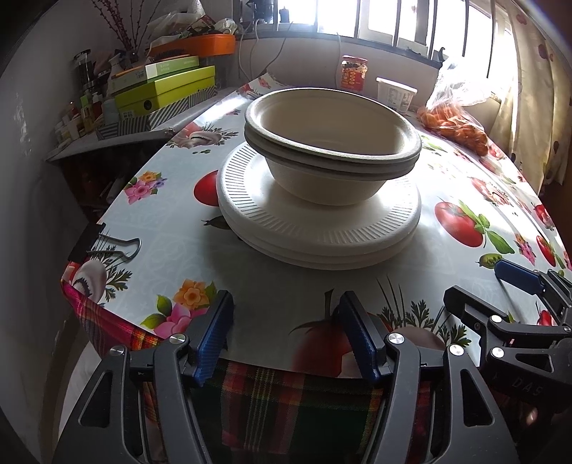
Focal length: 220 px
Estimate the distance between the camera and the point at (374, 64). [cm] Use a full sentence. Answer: Seen from the camera, the point at (374, 64) lies at a depth of 53.0 centimeters.
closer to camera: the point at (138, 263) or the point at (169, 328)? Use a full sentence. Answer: From the camera's viewpoint, the closer of the point at (138, 263) and the point at (169, 328) is the point at (169, 328).
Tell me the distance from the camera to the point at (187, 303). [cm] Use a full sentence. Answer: The distance between the lens and the point at (187, 303) is 12.4 centimeters.
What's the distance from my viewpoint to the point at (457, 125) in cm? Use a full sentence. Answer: The camera sees the point at (457, 125) at a depth of 36.7 centimeters.
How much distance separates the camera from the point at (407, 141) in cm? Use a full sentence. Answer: The distance between the lens and the point at (407, 141) is 13.3 centimeters.
